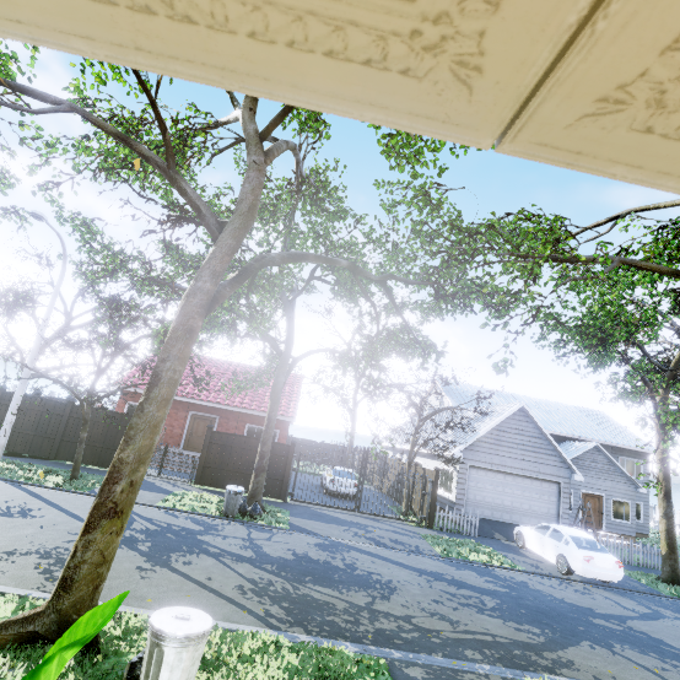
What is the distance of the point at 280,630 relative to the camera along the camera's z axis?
6.53 metres

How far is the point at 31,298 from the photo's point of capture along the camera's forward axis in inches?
1494

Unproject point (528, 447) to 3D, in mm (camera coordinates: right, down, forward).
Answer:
(9879, 5702, 21037)

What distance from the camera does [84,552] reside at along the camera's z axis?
5.07 metres

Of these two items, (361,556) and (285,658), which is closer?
(285,658)

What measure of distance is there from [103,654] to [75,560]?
3.92 feet

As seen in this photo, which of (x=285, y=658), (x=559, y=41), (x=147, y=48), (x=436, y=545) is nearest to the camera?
(x=559, y=41)

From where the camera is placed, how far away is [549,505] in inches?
811

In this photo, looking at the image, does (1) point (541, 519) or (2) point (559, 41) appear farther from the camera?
(1) point (541, 519)

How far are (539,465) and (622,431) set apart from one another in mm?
16735

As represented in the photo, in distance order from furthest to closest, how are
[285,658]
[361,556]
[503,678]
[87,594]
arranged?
[361,556], [503,678], [285,658], [87,594]

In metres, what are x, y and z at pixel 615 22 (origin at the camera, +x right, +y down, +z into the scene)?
(0.35, -0.41, 0.52)

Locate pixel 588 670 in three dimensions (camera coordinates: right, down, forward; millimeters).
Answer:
(4555, 6102, 7337)

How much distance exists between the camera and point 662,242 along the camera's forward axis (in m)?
11.0

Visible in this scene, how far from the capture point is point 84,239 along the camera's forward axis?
15.3 meters

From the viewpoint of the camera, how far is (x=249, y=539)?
36.6 ft

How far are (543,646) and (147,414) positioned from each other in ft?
29.1

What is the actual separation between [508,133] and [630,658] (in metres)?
11.7

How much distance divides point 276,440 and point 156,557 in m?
14.6

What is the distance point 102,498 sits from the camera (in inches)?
208

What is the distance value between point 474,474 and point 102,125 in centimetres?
2059

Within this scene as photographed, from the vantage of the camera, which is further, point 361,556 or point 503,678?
point 361,556

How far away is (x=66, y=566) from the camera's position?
5058 mm
